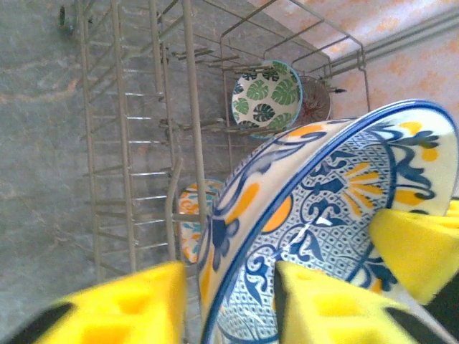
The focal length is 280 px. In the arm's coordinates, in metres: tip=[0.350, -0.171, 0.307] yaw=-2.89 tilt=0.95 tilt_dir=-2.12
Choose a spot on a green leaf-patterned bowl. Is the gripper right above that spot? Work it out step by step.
Green leaf-patterned bowl: at (269, 97)
Going straight down, the gripper lands at: (40, 236)
Gap right in the image ≈ 0.305 m
Gap up in the image ≈ 0.220 m
Image right, in the arm's axes = (cos(yaw), sin(yaw)) = (cos(-2.89), sin(-2.89)) = (-0.969, -0.249)
Image up, in the arm's axes = (-sin(yaw), cos(yaw)) = (0.249, -0.969)
Move = gap right × image right + gap up × image up = 0.305 × (-0.969, -0.249) + 0.220 × (0.249, -0.969) = (-0.241, -0.289) m
Target = tip + move = (0.350, -0.171) + (-0.241, -0.289) = (0.109, -0.460) m
Length of the move = √((-0.241)² + (-0.289)²) = 0.376 m
Lined up (within 0.02 m)? 0.376 ≥ 0.02, so no
